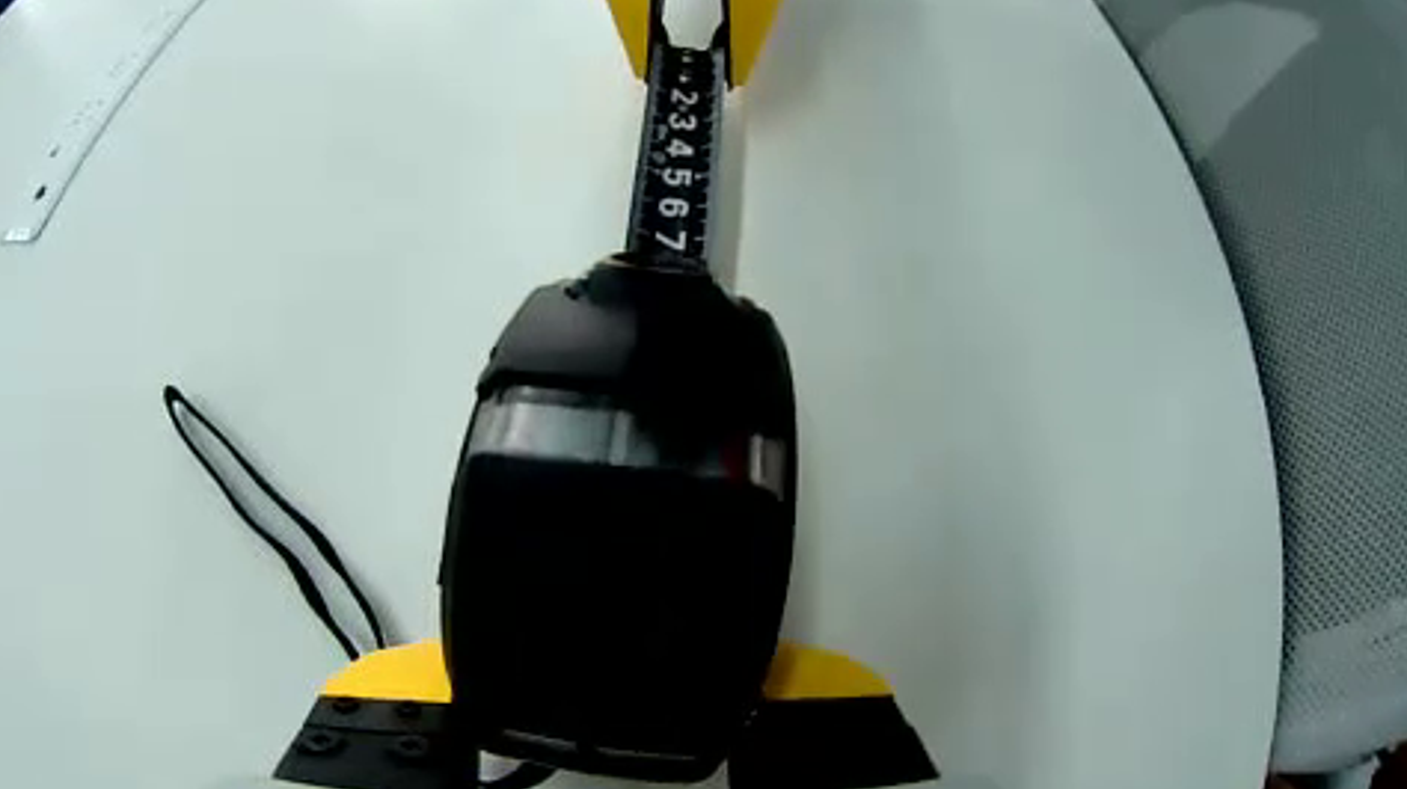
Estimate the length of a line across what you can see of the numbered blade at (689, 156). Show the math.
Actual size ≈ 2.2 cm
Endpoints: (643, 151), (717, 160)
Apparent size = sqrt((717 - 643)^2 + (160 - 151)^2) = 75 px
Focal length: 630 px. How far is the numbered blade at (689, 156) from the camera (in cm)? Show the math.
Distance from the camera = focal length * actual size / apparent size = 630 * 2.2 / 75 = 18.5 cm
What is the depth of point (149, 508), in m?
0.15
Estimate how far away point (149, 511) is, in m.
0.15
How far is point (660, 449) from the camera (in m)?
0.07
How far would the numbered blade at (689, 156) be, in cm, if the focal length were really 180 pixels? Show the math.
Distance from the camera = focal length * actual size / apparent size = 180 * 2.2 / 75 = 5.3 cm
